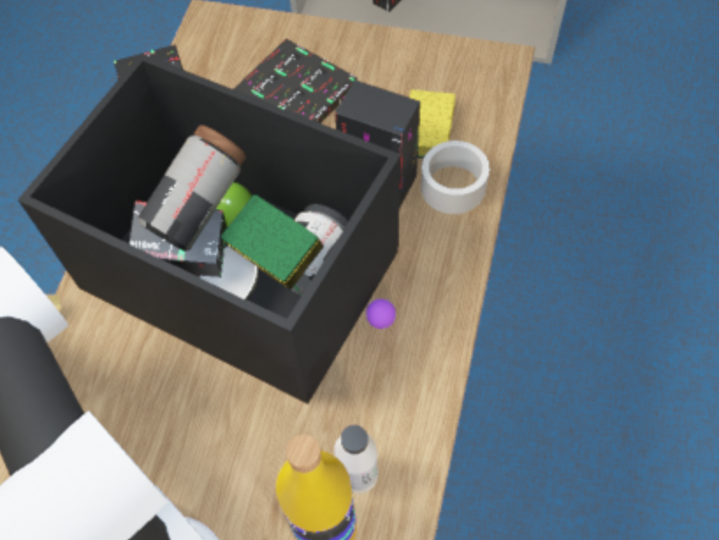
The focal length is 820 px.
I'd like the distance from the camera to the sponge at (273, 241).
roughly 1.040 m
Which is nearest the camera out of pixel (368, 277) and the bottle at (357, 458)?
the bottle at (357, 458)
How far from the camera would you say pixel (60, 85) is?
roughly 2.385 m
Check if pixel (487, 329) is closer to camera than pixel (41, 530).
nope
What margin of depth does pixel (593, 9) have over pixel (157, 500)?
roughly 1.774 m
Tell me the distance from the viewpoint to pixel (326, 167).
roughly 1.065 m
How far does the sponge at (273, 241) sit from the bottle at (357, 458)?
roughly 0.301 m
